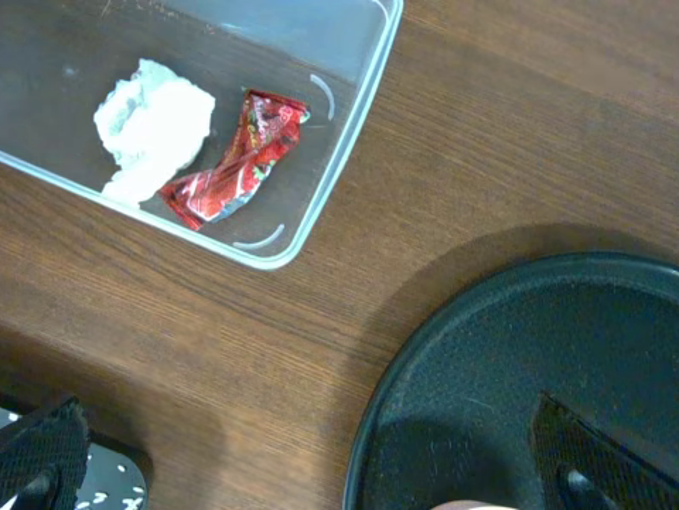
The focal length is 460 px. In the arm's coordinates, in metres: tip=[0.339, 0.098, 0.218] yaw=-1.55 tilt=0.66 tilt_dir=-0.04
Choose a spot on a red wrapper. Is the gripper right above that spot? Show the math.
Red wrapper: at (205, 196)
Where the gripper would land: (295, 370)
Gap right in the image ~ -0.061 m
Gap up in the image ~ 0.111 m
Image right, in the arm's axes = (cos(yaw), sin(yaw)) = (cos(-1.55), sin(-1.55)) = (0.021, -1.000)
Image up, in the arm's axes = (-sin(yaw), cos(yaw)) = (1.000, 0.021)
Move = gap right * image right + gap up * image up = -0.061 * (0.021, -1.000) + 0.111 * (1.000, 0.021) = (0.110, 0.063) m
Goal = tip + move = (0.339, 0.098) + (0.110, 0.063) = (0.449, 0.161) m
Length of the move = sqrt(0.110**2 + 0.063**2) = 0.127 m
Lined up (within 0.02 m)? 0.127 >= 0.02, so no
